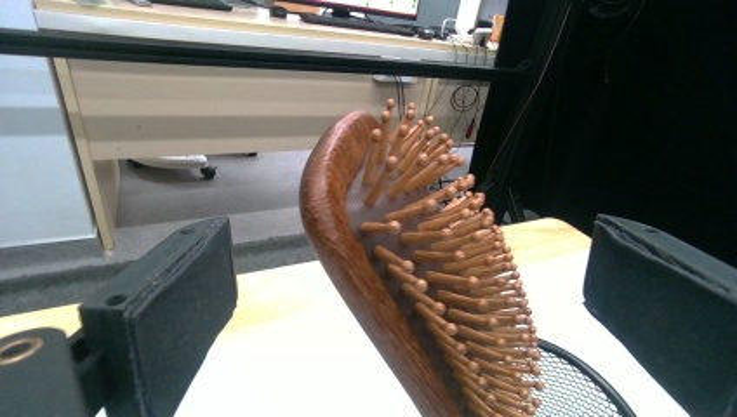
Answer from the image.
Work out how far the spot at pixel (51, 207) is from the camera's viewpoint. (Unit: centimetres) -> Looks like 110.1 centimeters.
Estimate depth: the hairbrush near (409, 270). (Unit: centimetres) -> I'd estimate 7.2 centimeters.
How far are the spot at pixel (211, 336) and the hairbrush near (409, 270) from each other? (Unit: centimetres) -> Best guess: 4.5 centimeters.
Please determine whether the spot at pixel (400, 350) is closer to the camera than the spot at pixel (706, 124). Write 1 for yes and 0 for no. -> 1
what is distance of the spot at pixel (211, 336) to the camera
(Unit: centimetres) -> I'd say 8.0 centimeters.
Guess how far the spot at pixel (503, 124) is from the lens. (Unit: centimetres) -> Looks like 134.3 centimeters.
